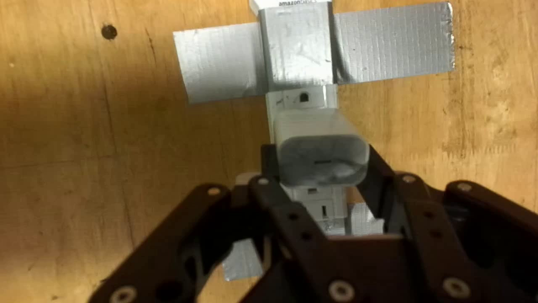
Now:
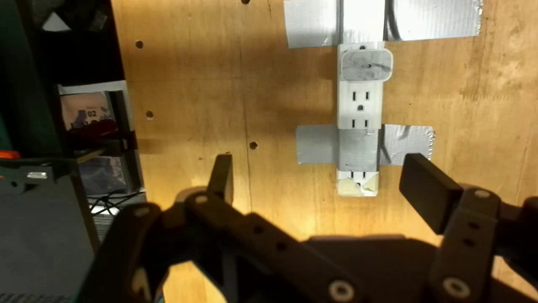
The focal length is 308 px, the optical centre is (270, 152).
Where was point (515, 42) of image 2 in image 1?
[499, 77]
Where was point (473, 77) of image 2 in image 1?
[456, 126]
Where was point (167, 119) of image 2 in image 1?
out of view
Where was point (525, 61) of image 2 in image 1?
[515, 100]
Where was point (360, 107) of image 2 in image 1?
[312, 189]
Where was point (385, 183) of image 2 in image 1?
hidden
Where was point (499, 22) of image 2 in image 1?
[477, 51]
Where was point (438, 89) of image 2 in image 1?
[414, 146]
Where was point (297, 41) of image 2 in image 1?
[201, 91]
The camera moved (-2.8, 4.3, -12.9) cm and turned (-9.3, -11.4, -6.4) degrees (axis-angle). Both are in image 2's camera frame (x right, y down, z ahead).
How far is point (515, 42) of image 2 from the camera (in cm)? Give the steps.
Same point in image 1: (499, 77)
Lens distortion: small
With the camera's turn undone = (499, 77) rotated by (9.3, 11.4, 6.4) degrees = (643, 37)
Shift in x = 643 − 515 = 128 px
Pixels from centre = 643 − 270 = 373 px
Depth = (focal length × move right − pixels from centre × move ahead) ÷ shift = (308 × (-2.8) − 373 × (-12.9)) ÷ 128 = (-862.4 − (-4811.7)) ÷ 128 = 3949.3 ÷ 128 = 30.9 cm
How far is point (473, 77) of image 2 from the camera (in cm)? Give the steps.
Same point in image 1: (456, 126)
Lens distortion: small
With the camera's turn undone = (456, 126) rotated by (9.3, 11.4, 6.4) degrees = (564, 95)
Shift in x = 564 − 473 = 91 px
Pixels from centre = 564 − 270 = 294 px
Depth = (focal length × move right − pixels from centre × move ahead) ÷ shift = (308 × (-2.8) − 294 × (-12.9)) ÷ 91 = (-862.4 − (-3792.6)) ÷ 91 = 2930.2 ÷ 91 = 32.2 cm
